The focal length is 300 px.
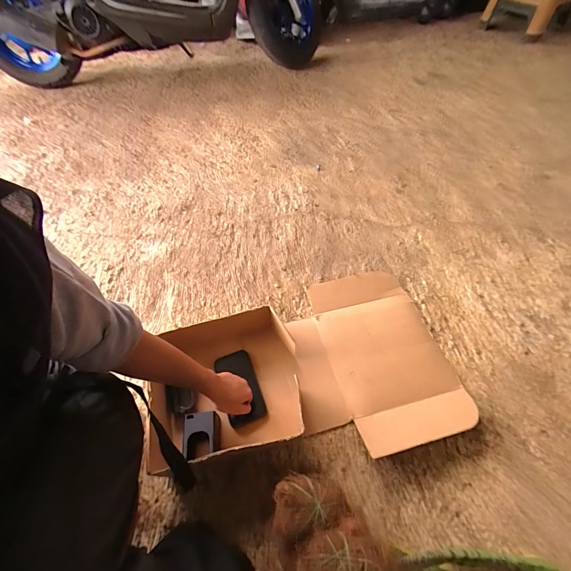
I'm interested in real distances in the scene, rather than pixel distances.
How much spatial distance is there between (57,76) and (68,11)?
29.4 centimetres

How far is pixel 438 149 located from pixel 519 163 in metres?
0.26

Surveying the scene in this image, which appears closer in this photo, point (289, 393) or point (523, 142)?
point (289, 393)

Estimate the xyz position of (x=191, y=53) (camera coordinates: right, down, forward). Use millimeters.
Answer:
(-590, -1461, 1907)

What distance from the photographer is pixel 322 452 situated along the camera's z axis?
57.7cm

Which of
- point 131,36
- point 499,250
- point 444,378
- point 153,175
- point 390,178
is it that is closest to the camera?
point 444,378

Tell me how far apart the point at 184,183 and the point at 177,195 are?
2.31 inches

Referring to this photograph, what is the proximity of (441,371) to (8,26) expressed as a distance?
2167 mm

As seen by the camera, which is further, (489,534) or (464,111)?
(464,111)

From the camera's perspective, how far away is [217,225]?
36.64 inches

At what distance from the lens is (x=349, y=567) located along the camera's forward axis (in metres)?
0.39

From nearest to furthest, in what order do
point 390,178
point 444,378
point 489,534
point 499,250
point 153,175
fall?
point 489,534, point 444,378, point 499,250, point 390,178, point 153,175

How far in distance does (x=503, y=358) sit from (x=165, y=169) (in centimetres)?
119.4

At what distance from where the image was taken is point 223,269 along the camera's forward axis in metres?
0.84

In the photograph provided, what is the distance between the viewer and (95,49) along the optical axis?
1.49 metres

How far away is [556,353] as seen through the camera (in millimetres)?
656

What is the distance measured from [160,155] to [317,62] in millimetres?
1031

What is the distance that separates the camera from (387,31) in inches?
66.44

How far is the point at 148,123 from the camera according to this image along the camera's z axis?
134.6cm

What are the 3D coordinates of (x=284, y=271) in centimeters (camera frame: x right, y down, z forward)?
(-0.4, -3.9, 82.5)

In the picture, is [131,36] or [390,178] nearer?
[390,178]

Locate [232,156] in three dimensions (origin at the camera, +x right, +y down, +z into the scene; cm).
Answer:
(-20.2, -48.6, 114.4)

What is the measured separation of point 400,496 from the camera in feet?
1.75
